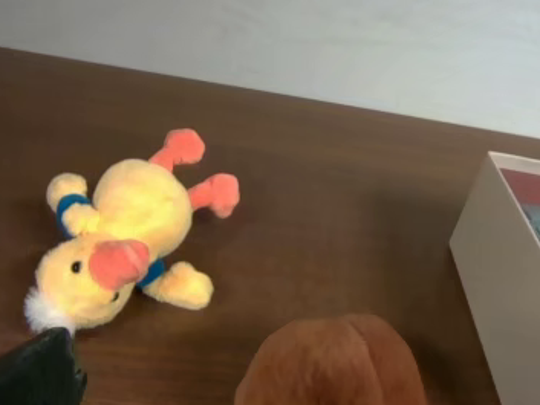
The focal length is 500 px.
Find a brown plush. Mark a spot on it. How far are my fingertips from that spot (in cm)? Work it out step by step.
Where the fingertips would meet: pixel (316, 352), depth ≈ 9.5 cm
Brown plush: pixel (331, 395), depth ≈ 18.8 cm
Ahead = object depth - fingertip depth = 18.8 - 9.5 = 9.3 cm
Right of the fingertips ≈ 0.5 cm
Down from the fingertips ≈ 4.9 cm
Distance = √(ahead² + right² + down²) = √(9.3² + 0.5² + 4.9²) = 10.5 cm
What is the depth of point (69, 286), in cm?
25.9
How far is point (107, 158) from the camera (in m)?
0.43
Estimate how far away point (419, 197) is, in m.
0.48
